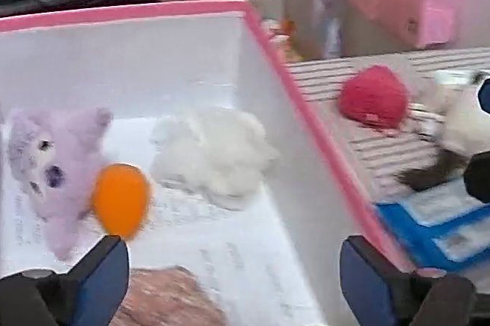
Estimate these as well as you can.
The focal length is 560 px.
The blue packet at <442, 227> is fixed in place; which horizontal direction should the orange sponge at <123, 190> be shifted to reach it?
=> right
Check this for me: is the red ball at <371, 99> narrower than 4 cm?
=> No.
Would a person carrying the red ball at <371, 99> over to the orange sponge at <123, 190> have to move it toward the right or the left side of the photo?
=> left
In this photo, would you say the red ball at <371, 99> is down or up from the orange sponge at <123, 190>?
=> up
